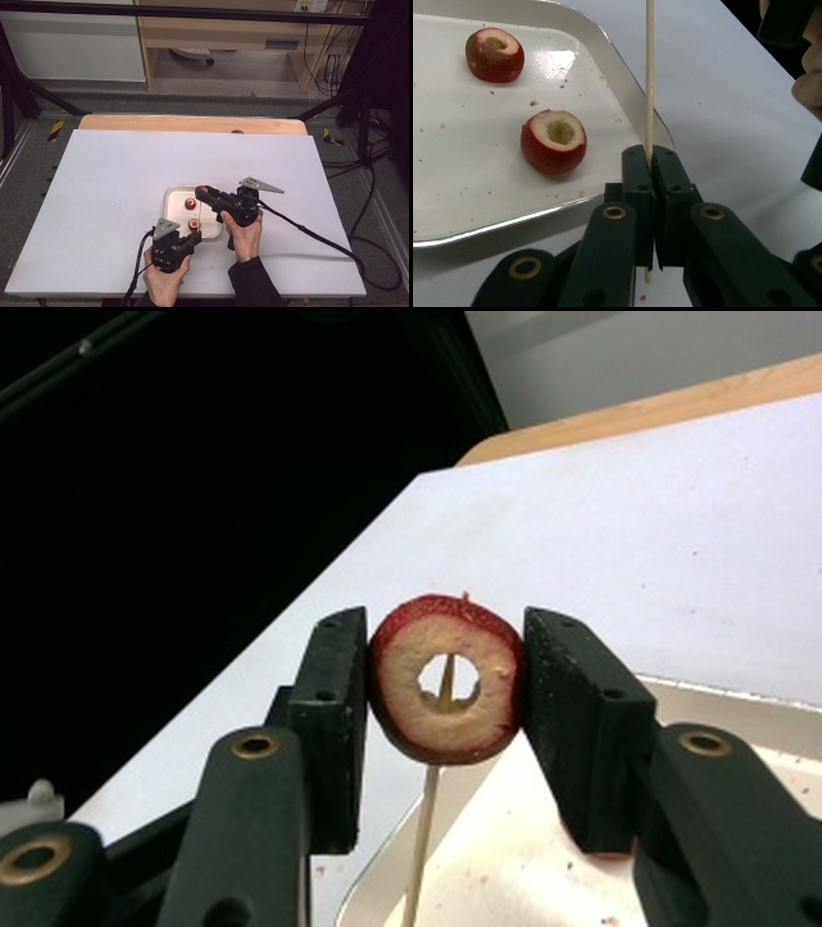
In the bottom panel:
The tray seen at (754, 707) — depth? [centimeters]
17.9
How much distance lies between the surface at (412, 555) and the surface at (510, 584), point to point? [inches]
5.4
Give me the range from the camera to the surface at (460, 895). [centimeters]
20.3
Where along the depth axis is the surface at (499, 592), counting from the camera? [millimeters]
348
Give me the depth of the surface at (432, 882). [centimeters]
21.4
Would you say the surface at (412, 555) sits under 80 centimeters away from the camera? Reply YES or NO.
YES
